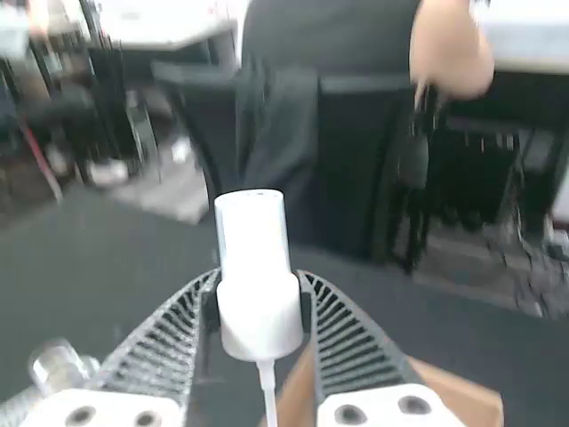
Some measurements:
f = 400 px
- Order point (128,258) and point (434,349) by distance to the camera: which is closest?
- Point (434,349).
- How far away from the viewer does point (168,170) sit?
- 1966 mm.
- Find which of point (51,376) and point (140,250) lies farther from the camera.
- Point (140,250).
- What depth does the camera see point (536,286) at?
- 1243 mm.
